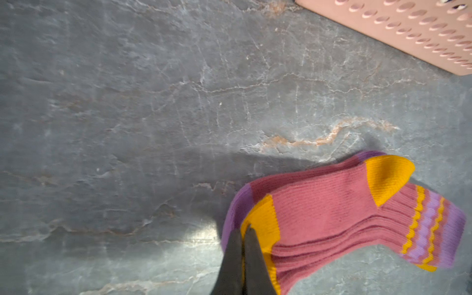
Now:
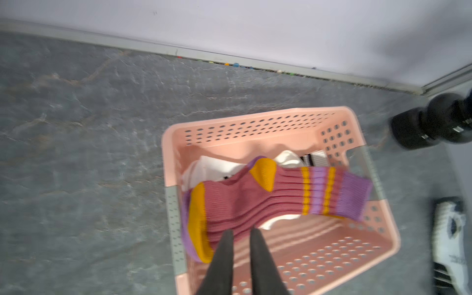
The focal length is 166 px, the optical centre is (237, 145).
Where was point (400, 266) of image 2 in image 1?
out of view
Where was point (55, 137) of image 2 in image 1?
out of view
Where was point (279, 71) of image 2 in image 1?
out of view
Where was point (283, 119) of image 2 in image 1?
out of view
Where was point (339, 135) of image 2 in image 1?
out of view
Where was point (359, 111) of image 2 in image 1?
out of view
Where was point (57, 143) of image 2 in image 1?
out of view
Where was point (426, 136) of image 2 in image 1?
out of view
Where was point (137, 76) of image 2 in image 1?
out of view
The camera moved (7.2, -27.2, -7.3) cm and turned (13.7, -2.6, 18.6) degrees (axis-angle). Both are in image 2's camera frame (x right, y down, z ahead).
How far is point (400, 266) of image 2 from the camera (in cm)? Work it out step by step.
Match in image 1: out of view, so can't triangulate
Estimated depth ≈ 32.3 cm
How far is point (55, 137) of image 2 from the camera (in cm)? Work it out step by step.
Match in image 1: out of view, so can't triangulate
Estimated depth ≈ 23.3 cm
